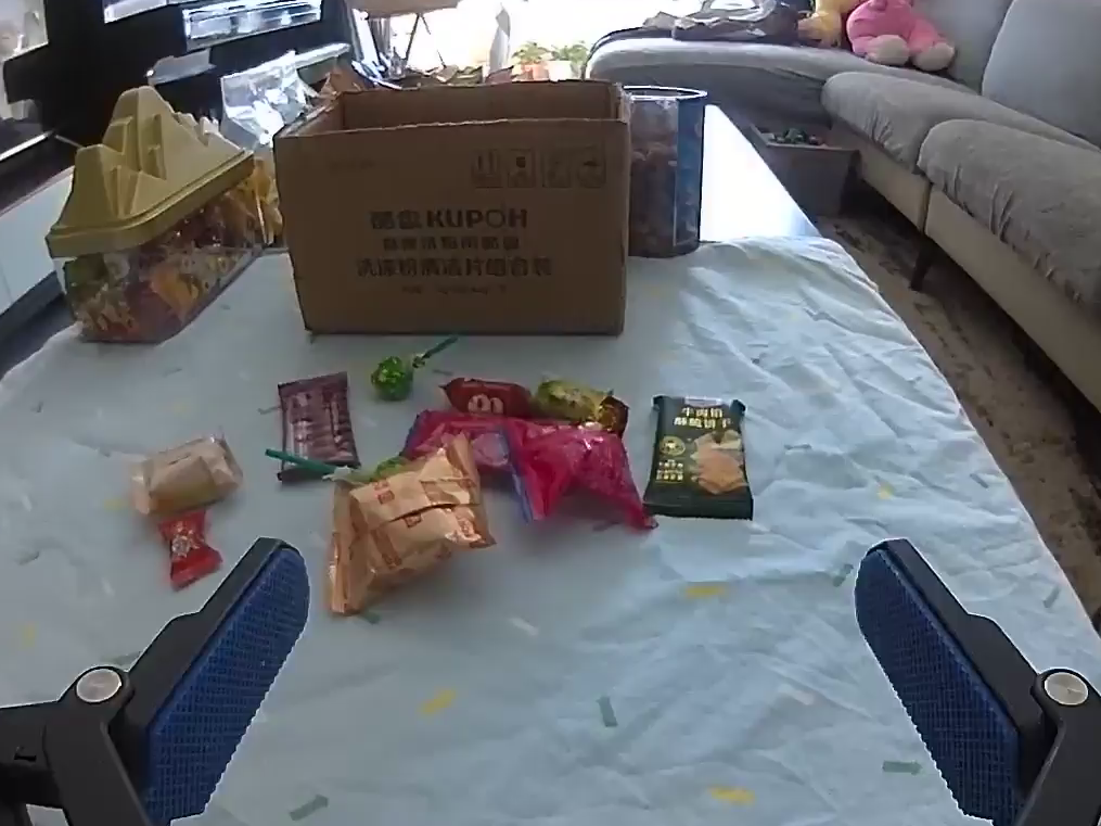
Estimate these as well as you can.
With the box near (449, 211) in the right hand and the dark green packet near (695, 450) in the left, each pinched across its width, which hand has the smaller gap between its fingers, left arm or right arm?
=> left arm
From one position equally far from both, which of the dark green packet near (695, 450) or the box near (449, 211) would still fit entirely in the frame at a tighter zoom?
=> the dark green packet
